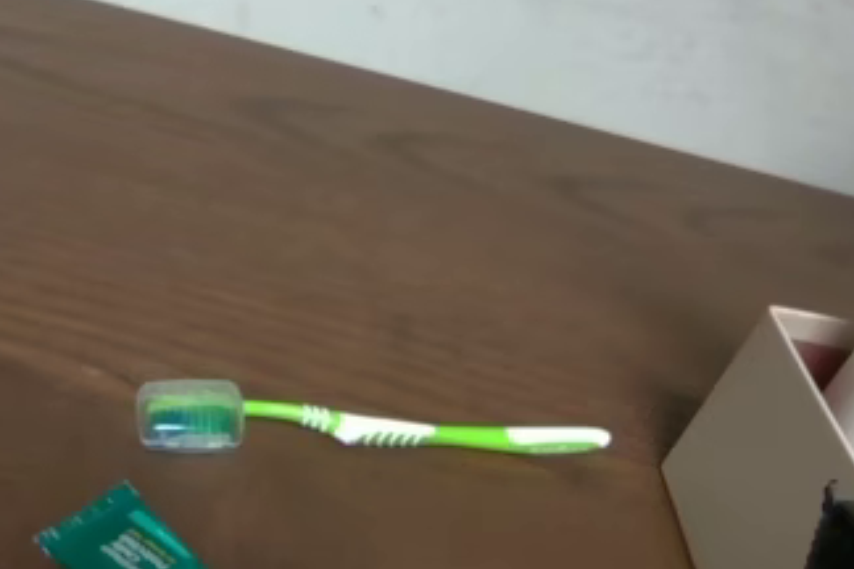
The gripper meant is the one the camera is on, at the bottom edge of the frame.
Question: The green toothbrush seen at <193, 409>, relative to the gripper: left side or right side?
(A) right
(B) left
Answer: B

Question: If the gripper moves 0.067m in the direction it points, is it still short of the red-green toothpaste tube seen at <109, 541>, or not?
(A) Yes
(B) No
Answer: A

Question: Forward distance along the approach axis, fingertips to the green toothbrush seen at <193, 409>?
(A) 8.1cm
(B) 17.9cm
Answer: B

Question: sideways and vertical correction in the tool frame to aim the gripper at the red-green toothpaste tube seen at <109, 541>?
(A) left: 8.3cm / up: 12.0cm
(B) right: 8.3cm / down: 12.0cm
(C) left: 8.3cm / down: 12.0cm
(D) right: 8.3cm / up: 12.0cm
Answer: C

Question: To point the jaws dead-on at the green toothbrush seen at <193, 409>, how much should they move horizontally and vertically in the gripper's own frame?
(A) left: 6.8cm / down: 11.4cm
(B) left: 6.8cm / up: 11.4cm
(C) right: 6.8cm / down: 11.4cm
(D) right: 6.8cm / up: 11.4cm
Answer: A

